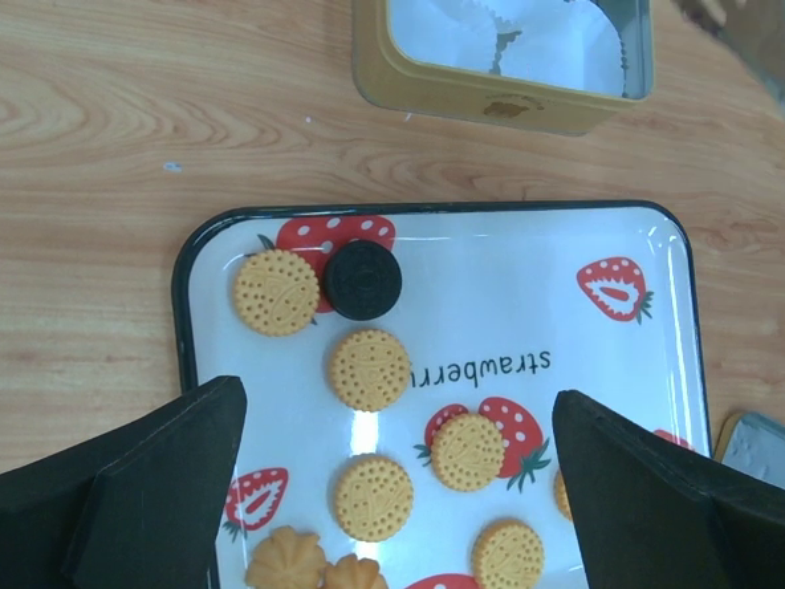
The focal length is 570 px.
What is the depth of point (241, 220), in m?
0.31
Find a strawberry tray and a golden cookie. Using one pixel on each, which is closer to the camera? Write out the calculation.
Strawberry tray: pixel (546, 305), depth ≈ 38.6 cm
Golden cookie: pixel (277, 281), depth ≈ 31.3 cm
Depths: 31.3 < 38.6
Answer: golden cookie
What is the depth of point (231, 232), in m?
0.31
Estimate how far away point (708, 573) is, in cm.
7.4
